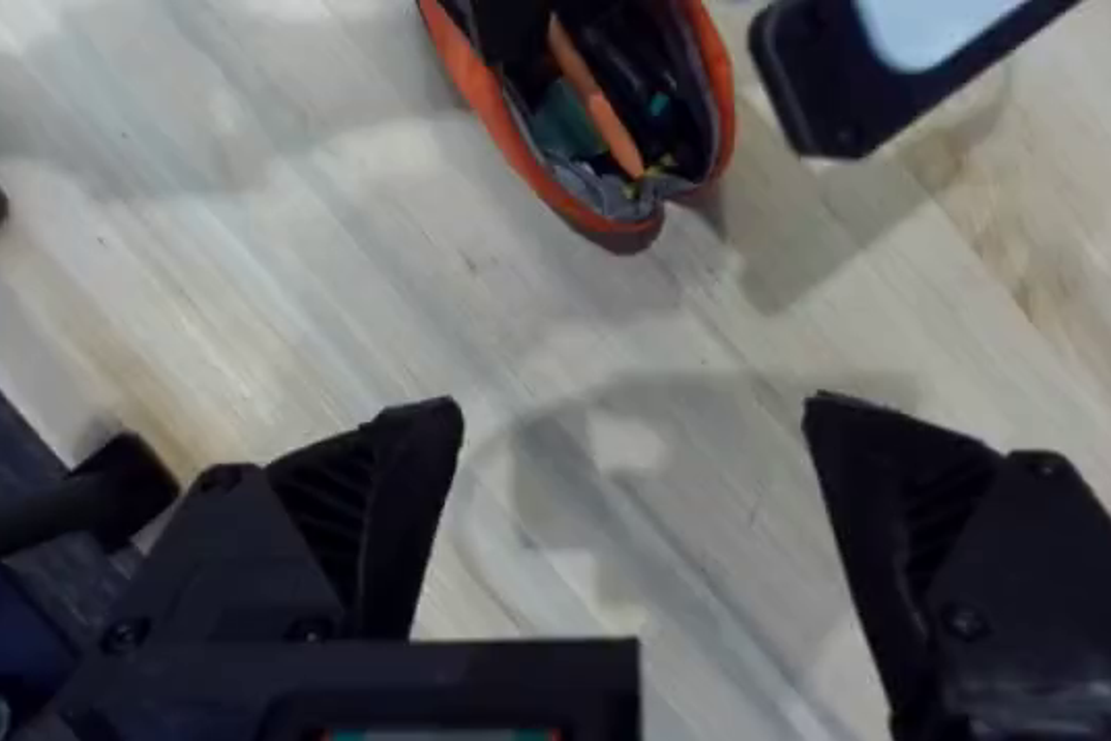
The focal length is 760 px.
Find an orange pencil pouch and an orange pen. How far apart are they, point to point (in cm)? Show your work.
Orange pencil pouch: pixel (685, 164), depth ≈ 36.9 cm
Orange pen: pixel (629, 158), depth ≈ 36.3 cm
Difference in the image plane ≈ 2.7 cm
Depth difference = 36.9 - 36.3 = 0.6 cm
Total distance = √(difference in the image plane² + depth difference²) = √(2.7² + 0.6²) = 2.8 cm
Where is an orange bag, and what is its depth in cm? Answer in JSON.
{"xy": [611, 203], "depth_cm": 34.7}
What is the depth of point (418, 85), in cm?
39.9
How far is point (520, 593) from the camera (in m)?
0.410
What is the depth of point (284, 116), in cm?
40.0
